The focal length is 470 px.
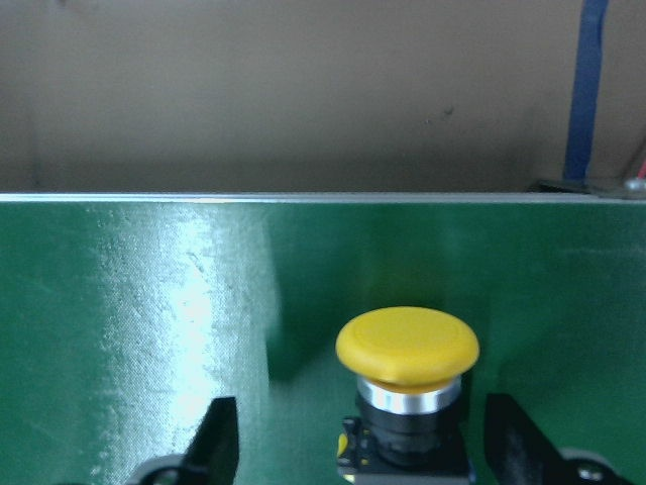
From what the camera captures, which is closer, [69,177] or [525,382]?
[525,382]

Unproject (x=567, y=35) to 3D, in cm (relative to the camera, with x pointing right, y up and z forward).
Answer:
(10.1, 8.6, 19.4)

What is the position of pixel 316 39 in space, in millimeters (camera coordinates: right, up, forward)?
(-4, 89, 207)

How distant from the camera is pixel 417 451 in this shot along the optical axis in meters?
0.132

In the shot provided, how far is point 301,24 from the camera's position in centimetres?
20.7

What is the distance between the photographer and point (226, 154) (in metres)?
0.222

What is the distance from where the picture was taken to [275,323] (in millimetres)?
160

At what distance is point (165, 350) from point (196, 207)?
0.175ft

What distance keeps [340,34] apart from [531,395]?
162mm

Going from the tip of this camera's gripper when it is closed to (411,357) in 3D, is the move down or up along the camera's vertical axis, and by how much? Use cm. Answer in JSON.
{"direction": "up", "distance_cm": 2.6}

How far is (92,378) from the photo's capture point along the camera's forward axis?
0.173 metres

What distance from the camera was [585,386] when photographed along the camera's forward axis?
0.150 m

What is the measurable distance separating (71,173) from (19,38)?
0.222 feet

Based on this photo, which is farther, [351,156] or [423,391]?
[351,156]

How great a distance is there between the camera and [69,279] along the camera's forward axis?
0.167 metres

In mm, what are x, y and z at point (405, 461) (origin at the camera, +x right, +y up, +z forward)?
(23, -62, 133)

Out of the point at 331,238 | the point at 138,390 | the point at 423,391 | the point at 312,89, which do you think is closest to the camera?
the point at 423,391

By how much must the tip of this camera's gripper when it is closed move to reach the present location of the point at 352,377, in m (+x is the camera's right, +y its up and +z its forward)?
(-0.002, 0.012, 0.000)

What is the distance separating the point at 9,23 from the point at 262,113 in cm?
13.2

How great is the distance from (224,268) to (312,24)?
0.389 feet

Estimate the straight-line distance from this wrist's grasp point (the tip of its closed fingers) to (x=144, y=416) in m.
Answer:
0.080

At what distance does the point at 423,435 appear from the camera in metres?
0.131

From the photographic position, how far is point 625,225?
13.9cm

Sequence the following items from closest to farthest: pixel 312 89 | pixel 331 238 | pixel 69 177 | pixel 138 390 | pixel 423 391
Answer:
pixel 423 391, pixel 331 238, pixel 138 390, pixel 312 89, pixel 69 177

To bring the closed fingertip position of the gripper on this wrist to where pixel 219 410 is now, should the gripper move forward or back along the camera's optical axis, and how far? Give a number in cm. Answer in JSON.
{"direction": "back", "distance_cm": 2.2}

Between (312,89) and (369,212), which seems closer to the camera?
(369,212)

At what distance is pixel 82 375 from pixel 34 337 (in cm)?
2.2
